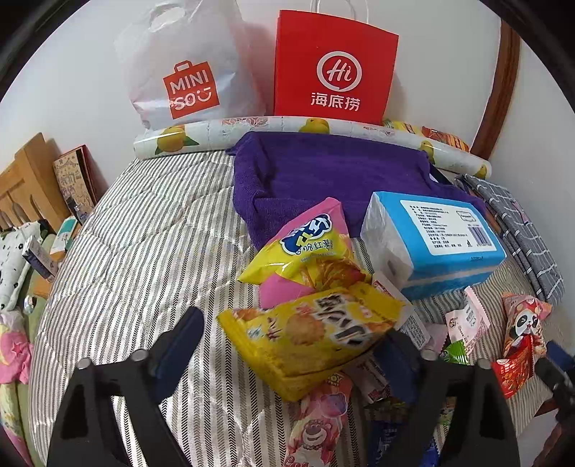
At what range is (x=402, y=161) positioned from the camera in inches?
13.61

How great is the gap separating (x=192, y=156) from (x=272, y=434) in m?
0.394

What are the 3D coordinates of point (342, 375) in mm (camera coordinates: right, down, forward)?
(36, 76, 115)

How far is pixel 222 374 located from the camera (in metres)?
0.128

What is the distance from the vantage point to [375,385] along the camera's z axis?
0.112m

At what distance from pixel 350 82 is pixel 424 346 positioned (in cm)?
41.6

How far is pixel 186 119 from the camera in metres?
0.307

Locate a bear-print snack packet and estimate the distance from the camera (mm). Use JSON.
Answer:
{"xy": [316, 428], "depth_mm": 90}

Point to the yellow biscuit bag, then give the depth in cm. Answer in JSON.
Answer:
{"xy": [309, 334], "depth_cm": 8.7}

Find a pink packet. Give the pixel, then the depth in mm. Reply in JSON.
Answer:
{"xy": [280, 291], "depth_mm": 129}

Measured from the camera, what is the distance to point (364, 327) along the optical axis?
8.1 centimetres

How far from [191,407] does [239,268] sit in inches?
4.79

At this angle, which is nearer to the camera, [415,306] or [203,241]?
[415,306]

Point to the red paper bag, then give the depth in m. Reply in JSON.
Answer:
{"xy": [334, 65], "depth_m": 0.279}

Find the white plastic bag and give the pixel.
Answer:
[179, 72]

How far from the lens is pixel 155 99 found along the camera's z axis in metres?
0.274

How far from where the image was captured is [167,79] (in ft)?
0.821

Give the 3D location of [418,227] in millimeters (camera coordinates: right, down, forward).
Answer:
(107, -18, 152)

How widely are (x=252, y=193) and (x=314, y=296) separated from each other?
0.414 ft

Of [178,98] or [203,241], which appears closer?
[203,241]

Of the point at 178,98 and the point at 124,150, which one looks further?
the point at 124,150

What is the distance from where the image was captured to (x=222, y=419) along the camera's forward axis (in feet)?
0.352
